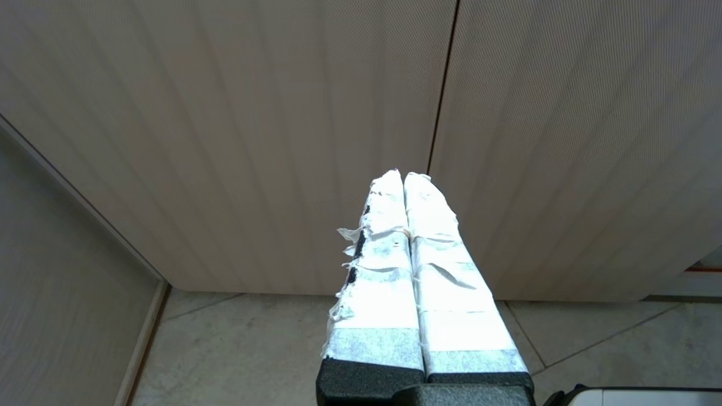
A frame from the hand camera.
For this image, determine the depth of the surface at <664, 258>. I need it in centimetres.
58.2 cm
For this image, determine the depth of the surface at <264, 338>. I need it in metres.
0.756 m
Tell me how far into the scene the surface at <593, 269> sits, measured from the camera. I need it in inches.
24.5 in
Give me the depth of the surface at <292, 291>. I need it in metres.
0.744 m
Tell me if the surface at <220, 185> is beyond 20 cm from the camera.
yes
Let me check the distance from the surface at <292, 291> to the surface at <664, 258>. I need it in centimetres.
60.7 cm
